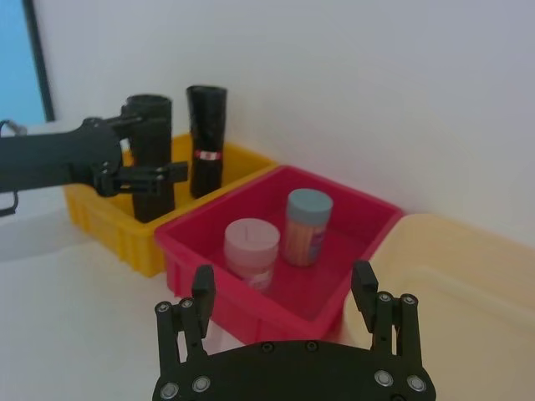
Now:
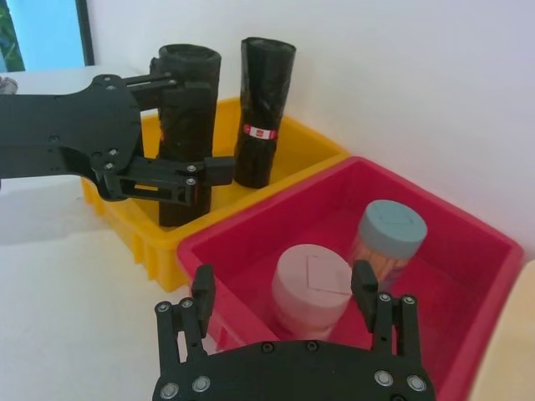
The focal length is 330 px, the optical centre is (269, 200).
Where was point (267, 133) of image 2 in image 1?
[214, 155]
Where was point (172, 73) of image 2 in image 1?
[138, 113]
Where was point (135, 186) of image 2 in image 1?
[121, 187]
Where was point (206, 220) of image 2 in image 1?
[174, 214]
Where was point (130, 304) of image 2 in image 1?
[120, 288]
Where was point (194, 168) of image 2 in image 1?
[161, 169]
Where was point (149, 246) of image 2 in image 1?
[132, 239]
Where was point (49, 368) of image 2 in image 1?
[64, 335]
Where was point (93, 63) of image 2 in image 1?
[53, 119]
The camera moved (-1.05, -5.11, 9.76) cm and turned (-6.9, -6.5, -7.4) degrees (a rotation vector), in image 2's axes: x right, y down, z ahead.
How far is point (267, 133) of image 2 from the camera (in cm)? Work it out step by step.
Same point in image 1: (214, 155)
Lens distortion: small
Without the rotation = (214, 155) rotated by (6.9, 6.5, 7.4) degrees = (260, 110)
Parallax in y = 110 − 133 = -23 px
Pixels from centre = 110 − 200 = -90 px
Depth = (focal length × move down − pixels from centre × move ahead) / parallax = (330 × (-5.11) − (-90) × 9.76) / (-23) = (-1686.3 − (-878.4)) / (-23) = -807.9 / (-23) = 35.1 cm
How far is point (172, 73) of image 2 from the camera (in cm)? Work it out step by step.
Same point in image 1: (138, 113)
Lens distortion: small
Without the rotation = (138, 113) rotated by (6.9, 6.5, 7.4) degrees = (190, 59)
Parallax in x = 190 − 172 = 18 px
Pixels from centre = 190 − 269 = -79 px
Depth = (focal length × move right − pixels from centre × move ahead) / parallax = (330 × (-1.05) − (-79) × 9.76) / 18 = (-346.5 − (-771.04)) / 18 = 424.54 / 18 = 23.6 cm
